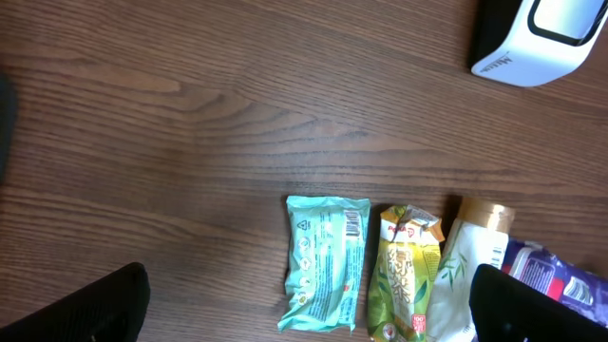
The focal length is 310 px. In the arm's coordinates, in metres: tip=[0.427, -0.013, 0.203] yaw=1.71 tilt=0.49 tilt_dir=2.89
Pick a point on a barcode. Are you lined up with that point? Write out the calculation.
Barcode: pixel (353, 219)
Spot straight below the gripper: (262, 204)
Gap right in the image ≈ 0.086 m
Gap up in the image ≈ -0.013 m
Image right, in the arm's axes = (cos(yaw), sin(yaw)) = (cos(1.71), sin(1.71)) = (-0.139, 0.990)
Image up, in the arm's axes = (-sin(yaw), cos(yaw)) = (-0.990, -0.139)
Move = gap right * image right + gap up * image up = 0.086 * (-0.139, 0.990) + (-0.013) * (-0.990, -0.139) = (0.001, 0.087) m
Goal = tip + move = (0.427, -0.013) + (0.001, 0.087) = (0.428, 0.074) m
Length of the move = sqrt(0.001^2 + 0.087^2) = 0.087 m
Lined up (within 0.02 m)? 0.087 >= 0.02, so no
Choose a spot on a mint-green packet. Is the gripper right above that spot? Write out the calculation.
Mint-green packet: pixel (328, 218)
Spot straight below the gripper: (262, 204)
Gap right in the image ≈ 0.060 m
Gap up in the image ≈ -0.011 m
Image right, in the arm's axes = (cos(yaw), sin(yaw)) = (cos(1.71), sin(1.71)) = (-0.139, 0.990)
Image up, in the arm's axes = (-sin(yaw), cos(yaw)) = (-0.990, -0.139)
Move = gap right * image right + gap up * image up = 0.060 * (-0.139, 0.990) + (-0.011) * (-0.990, -0.139) = (0.003, 0.061) m
Goal = tip + move = (0.427, -0.013) + (0.003, 0.061) = (0.430, 0.048) m
Length of the move = sqrt(0.003^2 + 0.061^2) = 0.061 m
Lined up (within 0.02 m)? 0.061 >= 0.02, so no
